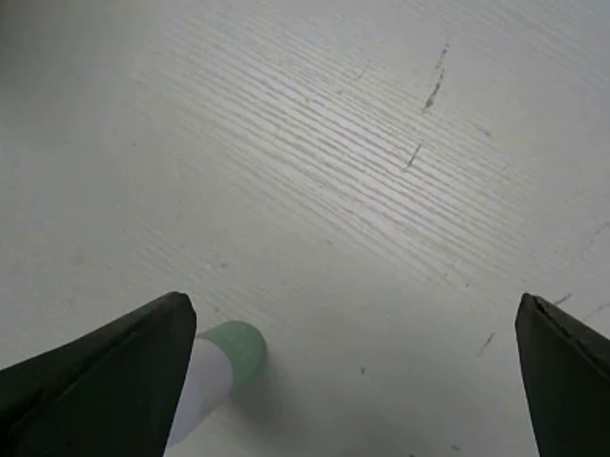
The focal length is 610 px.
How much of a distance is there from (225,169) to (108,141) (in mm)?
64

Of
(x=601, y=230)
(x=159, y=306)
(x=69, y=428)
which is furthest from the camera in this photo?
(x=601, y=230)

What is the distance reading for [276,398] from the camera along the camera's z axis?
0.32 m

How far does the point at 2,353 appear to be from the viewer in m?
0.34

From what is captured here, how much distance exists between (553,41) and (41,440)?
30.7cm

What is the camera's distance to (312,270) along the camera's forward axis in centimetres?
32.1

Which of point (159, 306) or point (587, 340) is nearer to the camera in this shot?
point (587, 340)

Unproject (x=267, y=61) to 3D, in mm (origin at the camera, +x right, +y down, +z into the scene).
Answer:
(-19, -88, 330)

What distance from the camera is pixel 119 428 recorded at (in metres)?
0.11

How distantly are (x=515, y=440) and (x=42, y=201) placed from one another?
10.96 inches

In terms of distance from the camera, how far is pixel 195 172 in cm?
33.1

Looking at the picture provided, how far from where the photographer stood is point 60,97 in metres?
0.34

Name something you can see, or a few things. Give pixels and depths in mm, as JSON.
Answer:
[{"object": "bottle", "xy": [226, 356], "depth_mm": 256}]

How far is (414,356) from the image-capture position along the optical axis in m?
0.31

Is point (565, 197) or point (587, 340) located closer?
point (587, 340)

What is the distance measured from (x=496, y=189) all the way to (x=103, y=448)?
0.825 ft

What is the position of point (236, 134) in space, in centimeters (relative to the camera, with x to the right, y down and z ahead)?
(-3.5, -4.9, 33.0)

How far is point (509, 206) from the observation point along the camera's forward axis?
310mm
